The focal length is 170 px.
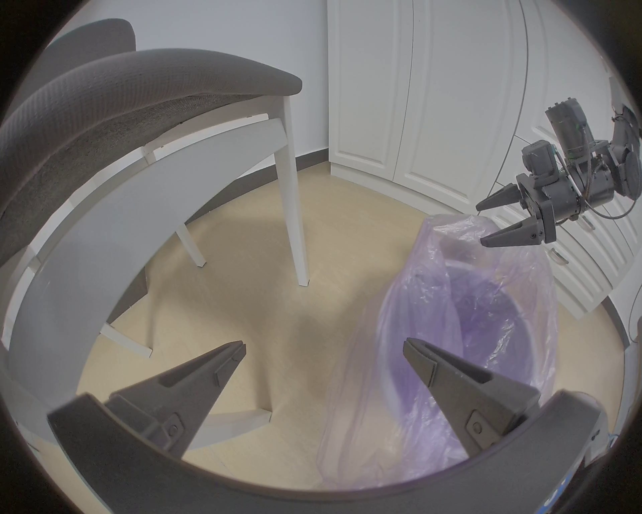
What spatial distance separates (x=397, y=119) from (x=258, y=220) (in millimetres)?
701

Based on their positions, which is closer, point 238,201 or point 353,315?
point 353,315

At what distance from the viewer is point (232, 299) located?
0.441 meters

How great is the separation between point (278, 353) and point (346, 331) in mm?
163

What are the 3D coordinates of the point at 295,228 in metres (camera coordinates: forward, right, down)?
(0.328, -0.048, -0.057)

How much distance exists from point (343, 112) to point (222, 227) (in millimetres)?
767

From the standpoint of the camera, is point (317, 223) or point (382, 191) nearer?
point (317, 223)

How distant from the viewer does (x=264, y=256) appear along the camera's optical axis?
546mm

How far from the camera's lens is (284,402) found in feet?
0.921

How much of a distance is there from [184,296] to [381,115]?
98.8 centimetres

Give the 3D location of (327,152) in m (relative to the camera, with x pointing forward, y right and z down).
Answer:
(1.127, 0.052, -0.755)

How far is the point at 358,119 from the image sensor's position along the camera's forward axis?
0.648 m

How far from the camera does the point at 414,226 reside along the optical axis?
65.0 centimetres

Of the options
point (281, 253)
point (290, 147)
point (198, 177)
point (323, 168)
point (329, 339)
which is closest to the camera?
point (198, 177)

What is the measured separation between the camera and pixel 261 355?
34.6 cm

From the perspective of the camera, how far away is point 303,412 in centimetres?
26.8

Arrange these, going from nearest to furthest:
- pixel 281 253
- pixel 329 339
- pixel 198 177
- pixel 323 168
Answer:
pixel 198 177 → pixel 329 339 → pixel 281 253 → pixel 323 168

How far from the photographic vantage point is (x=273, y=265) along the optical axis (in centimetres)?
52.1

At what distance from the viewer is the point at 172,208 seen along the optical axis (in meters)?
0.074

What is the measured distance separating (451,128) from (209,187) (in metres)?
0.751

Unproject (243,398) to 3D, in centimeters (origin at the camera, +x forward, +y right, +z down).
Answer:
(28.0, -15.9, 29.1)

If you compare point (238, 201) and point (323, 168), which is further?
point (323, 168)

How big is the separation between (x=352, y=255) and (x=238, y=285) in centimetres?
35.8
